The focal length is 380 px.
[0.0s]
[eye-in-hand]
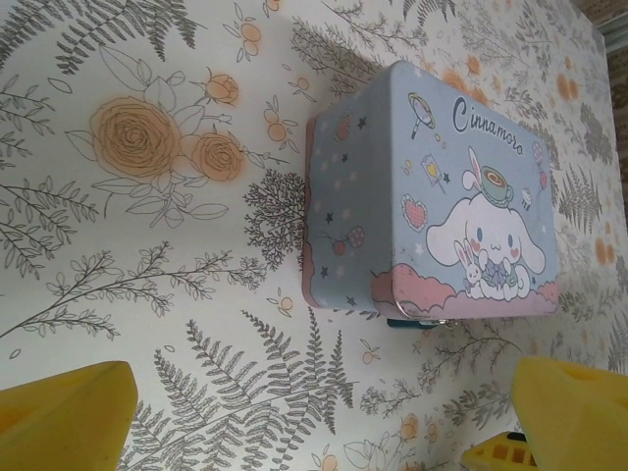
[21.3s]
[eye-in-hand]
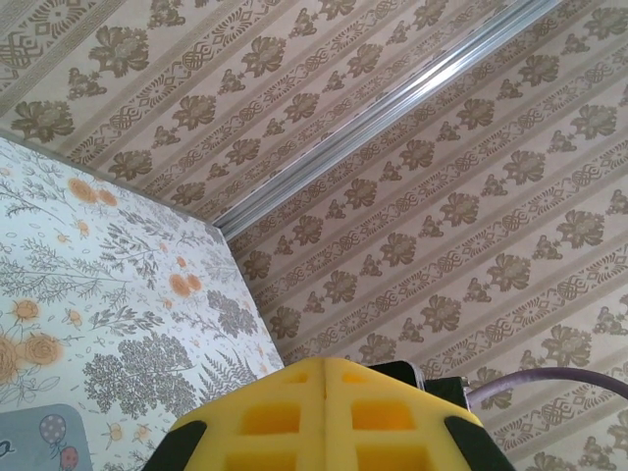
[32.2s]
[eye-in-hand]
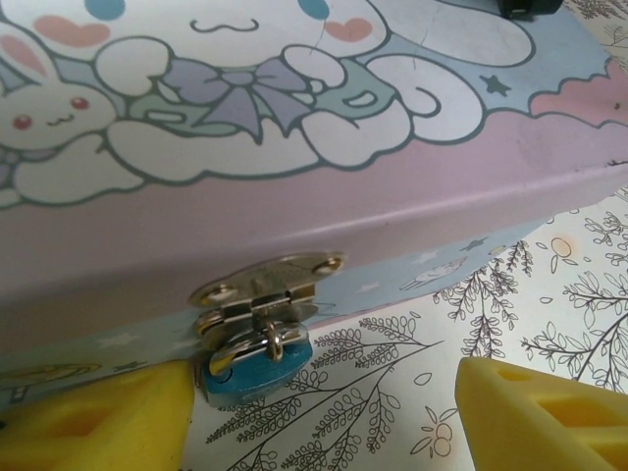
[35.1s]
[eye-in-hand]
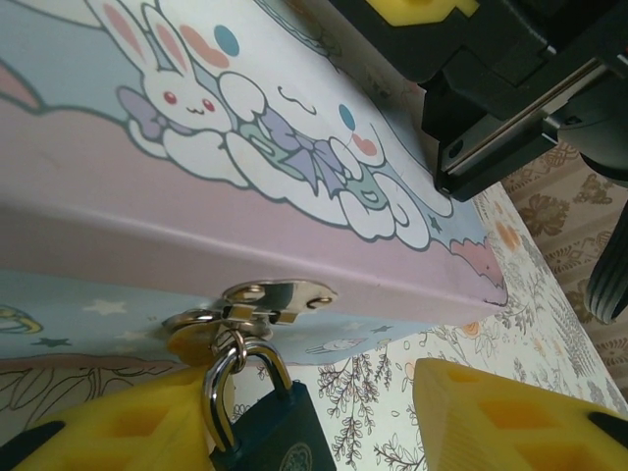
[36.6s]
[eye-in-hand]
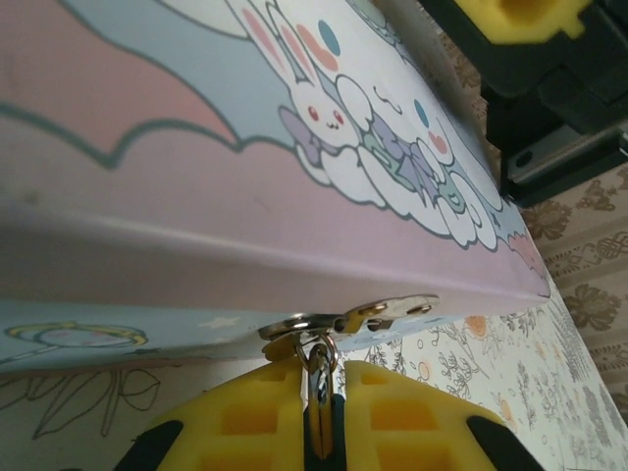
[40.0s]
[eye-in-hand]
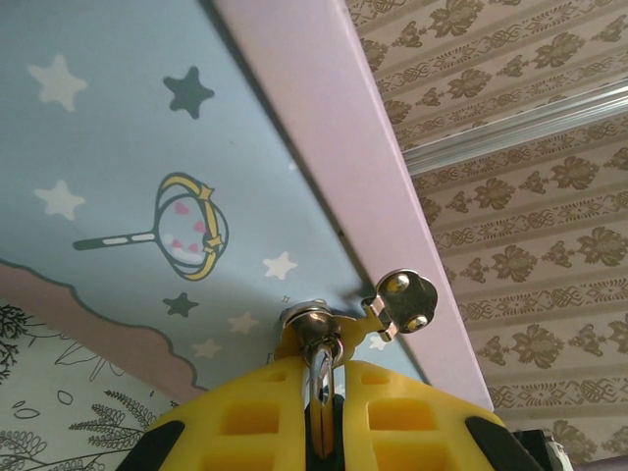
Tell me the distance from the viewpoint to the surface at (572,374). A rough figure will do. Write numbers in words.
Fifty-seven centimetres.
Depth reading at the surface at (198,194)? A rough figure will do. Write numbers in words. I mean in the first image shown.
Twenty centimetres.
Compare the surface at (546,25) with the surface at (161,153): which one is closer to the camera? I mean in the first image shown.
The surface at (161,153).
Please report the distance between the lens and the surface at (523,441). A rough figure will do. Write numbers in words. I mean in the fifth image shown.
Twenty-four centimetres.
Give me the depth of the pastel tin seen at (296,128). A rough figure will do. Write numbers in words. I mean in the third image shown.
Six centimetres.
